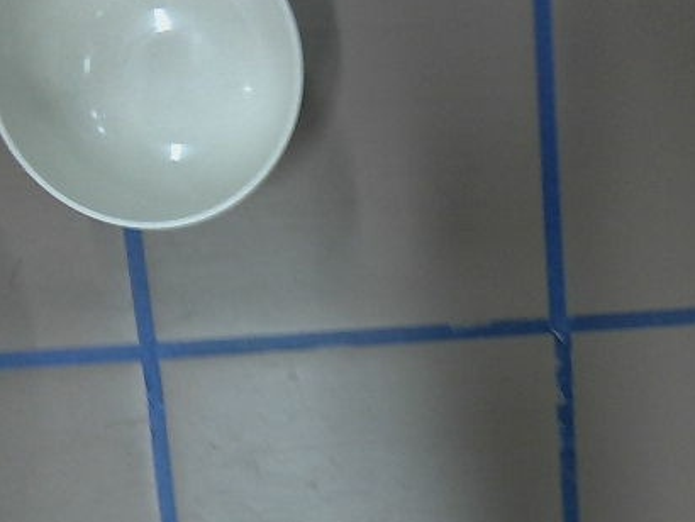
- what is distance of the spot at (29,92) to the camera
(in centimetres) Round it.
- 41 cm, roughly.
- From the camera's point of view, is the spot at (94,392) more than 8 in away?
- yes
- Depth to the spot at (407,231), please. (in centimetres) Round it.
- Its depth is about 45 cm.
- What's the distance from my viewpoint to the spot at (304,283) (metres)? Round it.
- Approximately 0.46 m.
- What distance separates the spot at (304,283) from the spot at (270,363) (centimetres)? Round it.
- 5 cm or so.
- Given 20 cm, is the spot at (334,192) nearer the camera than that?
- no
